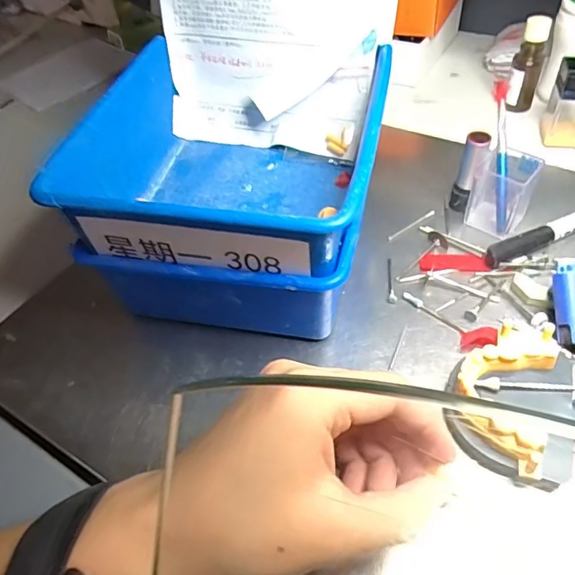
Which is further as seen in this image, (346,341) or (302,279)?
(346,341)

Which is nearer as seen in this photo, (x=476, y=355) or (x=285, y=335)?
(x=476, y=355)

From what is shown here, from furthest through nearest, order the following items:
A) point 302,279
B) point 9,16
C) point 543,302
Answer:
point 9,16 → point 543,302 → point 302,279

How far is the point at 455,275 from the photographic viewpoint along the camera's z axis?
1.072 feet

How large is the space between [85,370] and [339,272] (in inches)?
6.56

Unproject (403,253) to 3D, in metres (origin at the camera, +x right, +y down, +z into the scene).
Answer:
(0.081, -0.024, 0.345)

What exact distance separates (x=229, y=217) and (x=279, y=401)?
0.082 metres

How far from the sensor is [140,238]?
254 mm

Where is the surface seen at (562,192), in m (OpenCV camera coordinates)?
(0.247, -0.085, 0.444)

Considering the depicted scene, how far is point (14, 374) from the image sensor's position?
31.3 cm

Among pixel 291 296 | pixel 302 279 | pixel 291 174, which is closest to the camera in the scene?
pixel 302 279

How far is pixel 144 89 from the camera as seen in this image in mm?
325

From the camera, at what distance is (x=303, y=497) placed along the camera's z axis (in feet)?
0.592

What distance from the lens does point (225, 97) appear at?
365mm

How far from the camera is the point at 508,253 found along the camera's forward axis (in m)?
0.324

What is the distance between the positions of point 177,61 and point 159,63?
0.68 inches

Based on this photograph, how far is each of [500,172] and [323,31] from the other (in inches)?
5.92

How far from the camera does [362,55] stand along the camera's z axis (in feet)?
1.049

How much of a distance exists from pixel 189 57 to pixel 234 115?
0.163 ft

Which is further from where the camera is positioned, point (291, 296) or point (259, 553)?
point (291, 296)

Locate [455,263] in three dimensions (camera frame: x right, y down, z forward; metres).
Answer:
(0.113, -0.016, 0.333)

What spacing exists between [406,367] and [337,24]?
0.719 feet

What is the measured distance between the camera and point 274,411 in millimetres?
185
